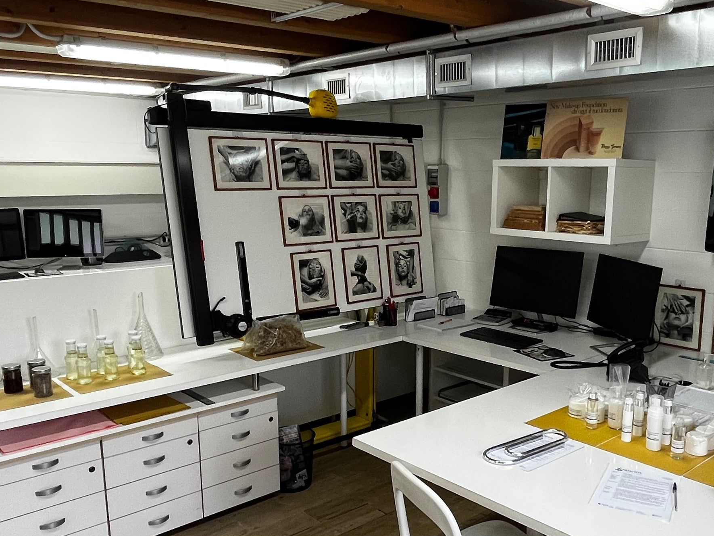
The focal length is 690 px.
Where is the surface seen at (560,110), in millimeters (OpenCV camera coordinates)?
(1061, -815, 3547)

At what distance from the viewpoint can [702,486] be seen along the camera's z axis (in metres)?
1.85

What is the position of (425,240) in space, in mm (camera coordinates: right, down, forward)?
(432, -166, 4276)

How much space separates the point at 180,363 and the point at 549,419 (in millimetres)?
1839

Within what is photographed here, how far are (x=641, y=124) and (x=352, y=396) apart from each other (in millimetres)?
2438

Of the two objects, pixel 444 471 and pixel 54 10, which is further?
pixel 54 10

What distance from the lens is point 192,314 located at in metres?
3.30

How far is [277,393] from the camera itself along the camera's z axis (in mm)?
3610

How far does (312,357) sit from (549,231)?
54.6 inches

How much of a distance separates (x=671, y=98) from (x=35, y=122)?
530 cm

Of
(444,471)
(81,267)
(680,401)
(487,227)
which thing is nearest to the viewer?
(444,471)

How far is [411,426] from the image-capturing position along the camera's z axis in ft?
7.87

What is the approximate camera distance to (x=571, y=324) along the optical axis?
3775 millimetres

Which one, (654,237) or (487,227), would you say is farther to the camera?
(487,227)

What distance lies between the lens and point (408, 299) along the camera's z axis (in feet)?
13.7

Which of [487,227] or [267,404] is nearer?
[267,404]

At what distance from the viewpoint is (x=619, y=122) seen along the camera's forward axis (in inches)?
130

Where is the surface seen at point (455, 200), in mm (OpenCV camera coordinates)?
(658, -439, 4530)

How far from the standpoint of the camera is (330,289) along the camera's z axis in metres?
3.80

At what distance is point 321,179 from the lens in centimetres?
382

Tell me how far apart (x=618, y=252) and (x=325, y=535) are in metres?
2.09

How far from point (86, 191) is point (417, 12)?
13.4ft

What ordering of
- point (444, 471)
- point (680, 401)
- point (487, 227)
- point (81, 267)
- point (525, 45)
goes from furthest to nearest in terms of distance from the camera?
point (81, 267) > point (487, 227) > point (525, 45) > point (680, 401) > point (444, 471)
